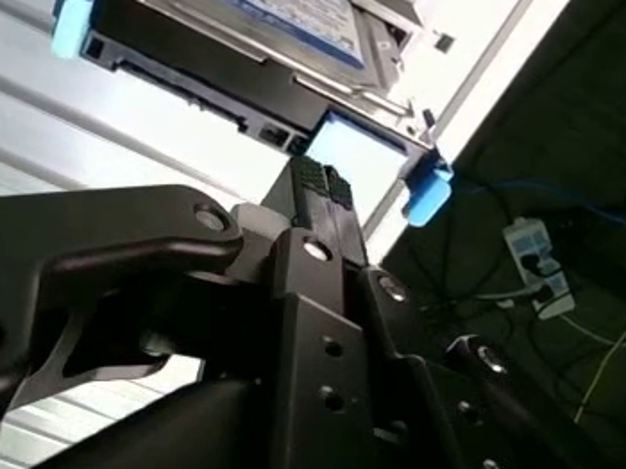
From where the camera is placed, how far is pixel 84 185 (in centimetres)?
38.3

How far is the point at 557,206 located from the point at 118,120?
44.56 inches

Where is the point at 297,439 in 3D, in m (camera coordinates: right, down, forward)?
(-0.002, 0.022, 0.075)

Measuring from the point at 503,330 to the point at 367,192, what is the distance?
4.412 ft

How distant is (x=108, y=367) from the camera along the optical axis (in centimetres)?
10.4

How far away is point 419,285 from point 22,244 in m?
1.382

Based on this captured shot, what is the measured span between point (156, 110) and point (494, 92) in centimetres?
17.1

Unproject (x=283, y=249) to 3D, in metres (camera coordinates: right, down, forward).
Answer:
(-0.005, 0.003, 0.119)

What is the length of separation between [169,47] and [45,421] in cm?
37.3

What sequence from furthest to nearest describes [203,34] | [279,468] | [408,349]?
[203,34] > [408,349] > [279,468]

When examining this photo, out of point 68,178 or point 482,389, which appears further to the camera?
point 68,178

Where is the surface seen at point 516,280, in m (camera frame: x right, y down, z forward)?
(0.401, 0.091, 1.427)

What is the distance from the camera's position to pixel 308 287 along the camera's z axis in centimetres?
11.2

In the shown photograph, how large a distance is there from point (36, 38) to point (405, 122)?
217mm

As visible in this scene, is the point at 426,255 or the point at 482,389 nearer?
the point at 482,389

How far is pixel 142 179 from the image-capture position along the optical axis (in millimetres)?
383

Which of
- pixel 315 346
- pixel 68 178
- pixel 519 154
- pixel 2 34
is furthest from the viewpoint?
pixel 519 154

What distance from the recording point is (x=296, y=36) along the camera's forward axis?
21.9cm

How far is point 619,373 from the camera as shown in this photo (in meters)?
1.544

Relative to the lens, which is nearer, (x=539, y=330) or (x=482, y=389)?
(x=482, y=389)

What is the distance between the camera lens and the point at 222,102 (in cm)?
19.8

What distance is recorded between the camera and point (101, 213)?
0.100 m

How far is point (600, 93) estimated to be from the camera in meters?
1.238
